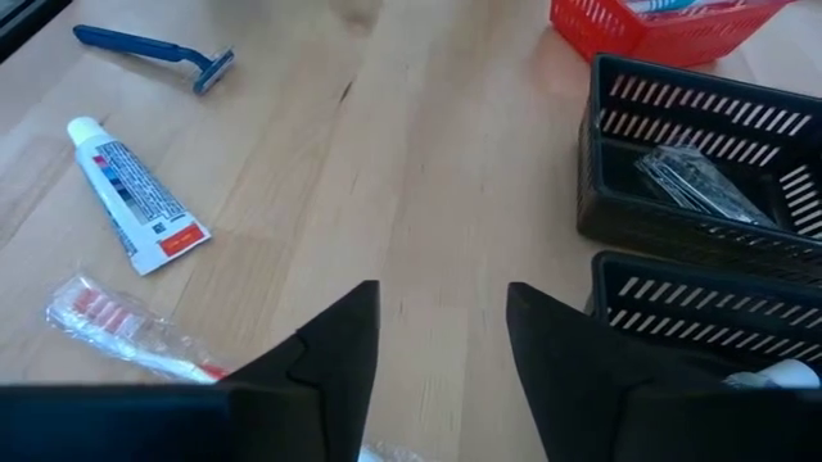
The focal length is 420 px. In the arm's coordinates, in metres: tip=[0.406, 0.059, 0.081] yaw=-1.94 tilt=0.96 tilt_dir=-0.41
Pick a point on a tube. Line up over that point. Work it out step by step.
Tube: at (771, 376)
Where the gripper would land: (419, 388)
Offset right in the picture ≈ 0.154 m
Offset up in the picture ≈ 0.003 m
Picture right, in the arm's axes = (cos(yaw), sin(yaw)) = (cos(-1.94), sin(-1.94)) = (-0.361, -0.933)
Picture up, in the arm's axes = (-sin(yaw), cos(yaw)) = (0.933, -0.361)
Move = offset right × picture right + offset up × picture up = 0.154 × (-0.361, -0.933) + 0.003 × (0.933, -0.361) = (-0.053, -0.145) m
Goal = tip + move = (0.406, 0.059) + (-0.053, -0.145) = (0.353, -0.086) m
Distance to move = √((-0.053)² + (-0.145)²) = 0.154 m
Already lined up (within 0.02 m)? 0.154 ≥ 0.02, so no
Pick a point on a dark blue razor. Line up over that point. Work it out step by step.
Dark blue razor: at (153, 51)
Where the gripper would land: (419, 388)
Offset right in the picture ≈ -0.179 m
Offset up in the picture ≈ 0.208 m
Picture right, in the arm's axes = (cos(yaw), sin(yaw)) = (cos(-1.94), sin(-1.94)) = (-0.361, -0.933)
Picture up, in the arm's axes = (-sin(yaw), cos(yaw)) = (0.933, -0.361)
Move = offset right × picture right + offset up × picture up = -0.179 × (-0.361, -0.933) + 0.208 × (0.933, -0.361) = (0.259, 0.092) m
Goal = tip + move = (0.406, 0.059) + (0.259, 0.092) = (0.665, 0.151) m
Distance to move = √(0.259² + 0.092²) = 0.275 m
Already lined up (within 0.02 m)? 0.275 ≥ 0.02, so no
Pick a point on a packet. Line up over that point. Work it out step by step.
Packet: at (700, 180)
Where the gripper would land: (419, 388)
Offset right in the picture ≈ 0.178 m
Offset up in the picture ≈ 0.126 m
Picture right, in the arm's axes = (cos(yaw), sin(yaw)) = (cos(-1.94), sin(-1.94)) = (-0.361, -0.933)
Picture up, in the arm's axes = (-sin(yaw), cos(yaw)) = (0.933, -0.361)
Move = offset right × picture right + offset up × picture up = 0.178 × (-0.361, -0.933) + 0.126 × (0.933, -0.361) = (0.053, -0.212) m
Goal = tip + move = (0.406, 0.059) + (0.053, -0.212) = (0.459, -0.153) m
Distance to move = √(0.053² + (-0.212)²) = 0.219 m
Already lined up (within 0.02 m)? 0.219 ≥ 0.02, so no
